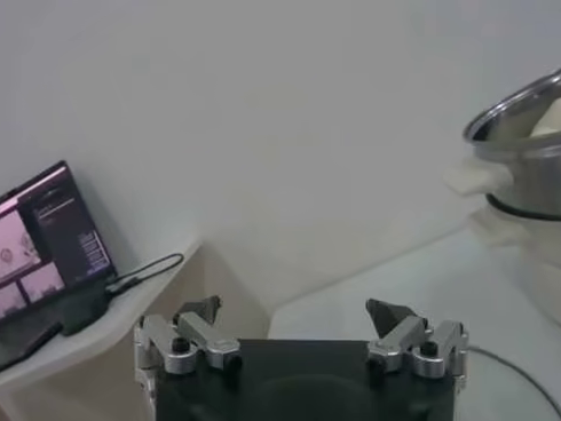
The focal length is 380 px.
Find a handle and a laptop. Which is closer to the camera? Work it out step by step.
Handle: pixel (477, 177), depth ≈ 35.4 cm
Laptop: pixel (28, 248), depth ≈ 77.8 cm
Compare the depths: 35.4 < 77.8
Closer: handle
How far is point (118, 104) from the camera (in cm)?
72.5
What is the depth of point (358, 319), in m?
0.59
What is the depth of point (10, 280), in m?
0.80
